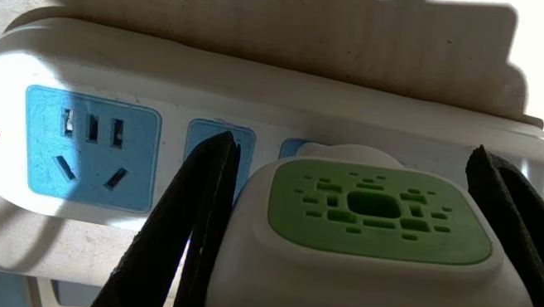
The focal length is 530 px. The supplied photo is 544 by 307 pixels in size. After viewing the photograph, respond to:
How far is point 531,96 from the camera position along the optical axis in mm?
178

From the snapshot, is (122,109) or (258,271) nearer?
(258,271)

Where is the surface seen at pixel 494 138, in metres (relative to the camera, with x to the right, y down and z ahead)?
(0.069, -0.005, 0.162)

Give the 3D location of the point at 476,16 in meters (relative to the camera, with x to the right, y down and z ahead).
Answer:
(0.063, -0.042, 0.162)

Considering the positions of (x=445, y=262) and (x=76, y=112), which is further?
(x=76, y=112)

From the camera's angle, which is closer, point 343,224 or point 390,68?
point 343,224

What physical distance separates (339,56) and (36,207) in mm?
106

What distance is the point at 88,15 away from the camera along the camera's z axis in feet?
0.535

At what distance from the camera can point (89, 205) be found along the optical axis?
17.1cm

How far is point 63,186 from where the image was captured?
0.170 m

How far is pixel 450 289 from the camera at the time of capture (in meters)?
0.075

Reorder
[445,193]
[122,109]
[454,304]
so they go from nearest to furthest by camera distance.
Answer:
[454,304] < [445,193] < [122,109]

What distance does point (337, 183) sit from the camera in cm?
9.7

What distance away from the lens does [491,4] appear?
160 millimetres

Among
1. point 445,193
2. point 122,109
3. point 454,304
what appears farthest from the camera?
point 122,109

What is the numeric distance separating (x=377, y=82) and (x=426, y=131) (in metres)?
0.026

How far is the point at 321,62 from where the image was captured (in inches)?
6.73

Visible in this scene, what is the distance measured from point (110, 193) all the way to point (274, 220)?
9.7cm

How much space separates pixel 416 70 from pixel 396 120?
0.024m

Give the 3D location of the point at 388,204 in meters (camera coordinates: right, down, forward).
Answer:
(0.021, 0.009, 0.093)

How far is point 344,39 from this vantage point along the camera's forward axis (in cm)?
16.7

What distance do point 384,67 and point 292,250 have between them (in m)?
0.107
